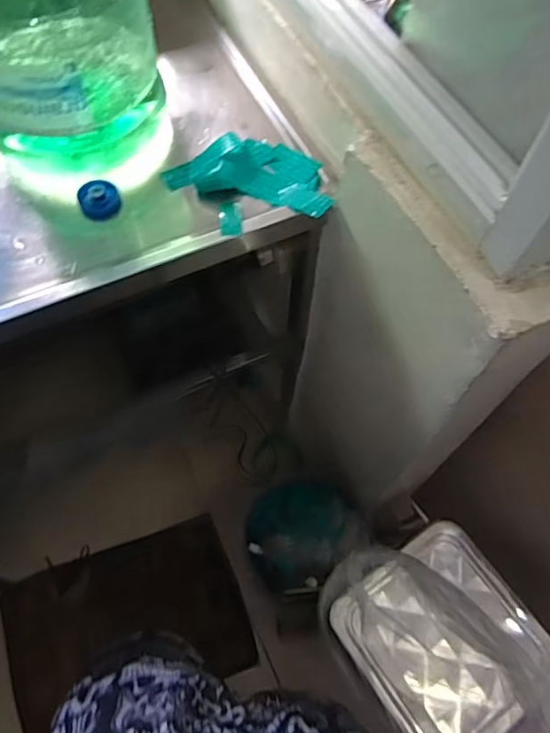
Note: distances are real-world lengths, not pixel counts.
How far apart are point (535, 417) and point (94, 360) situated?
86.7 cm

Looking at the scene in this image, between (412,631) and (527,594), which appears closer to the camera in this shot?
(412,631)

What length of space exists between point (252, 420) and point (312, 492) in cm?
31.1

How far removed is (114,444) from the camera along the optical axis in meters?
1.321

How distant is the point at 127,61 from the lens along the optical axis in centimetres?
72.6

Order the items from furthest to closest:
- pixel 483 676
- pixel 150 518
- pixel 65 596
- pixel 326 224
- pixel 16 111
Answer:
pixel 150 518 → pixel 65 596 → pixel 483 676 → pixel 326 224 → pixel 16 111

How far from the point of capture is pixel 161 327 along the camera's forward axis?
4.240 ft

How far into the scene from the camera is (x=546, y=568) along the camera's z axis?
1026mm

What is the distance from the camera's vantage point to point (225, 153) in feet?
2.535

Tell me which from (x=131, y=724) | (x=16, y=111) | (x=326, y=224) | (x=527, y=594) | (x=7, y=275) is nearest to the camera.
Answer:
(x=131, y=724)

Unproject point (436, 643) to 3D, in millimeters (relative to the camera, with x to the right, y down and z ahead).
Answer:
(243, 416, 906)

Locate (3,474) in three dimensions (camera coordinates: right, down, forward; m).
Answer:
(-0.541, 0.213, 1.144)

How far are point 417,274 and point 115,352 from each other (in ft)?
2.677

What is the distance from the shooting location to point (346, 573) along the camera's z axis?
37.06 inches

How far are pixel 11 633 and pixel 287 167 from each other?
43.90 inches

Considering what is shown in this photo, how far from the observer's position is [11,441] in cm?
114.4

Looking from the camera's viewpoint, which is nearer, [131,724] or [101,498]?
[131,724]

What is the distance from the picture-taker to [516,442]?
0.903 metres

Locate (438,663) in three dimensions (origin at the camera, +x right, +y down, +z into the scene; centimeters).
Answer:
(24.2, 43.8, 89.5)

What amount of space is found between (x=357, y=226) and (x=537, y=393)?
0.348m

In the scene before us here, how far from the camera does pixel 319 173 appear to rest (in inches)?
29.98

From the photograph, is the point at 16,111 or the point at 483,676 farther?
the point at 483,676

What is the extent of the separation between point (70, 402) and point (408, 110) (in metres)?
0.921
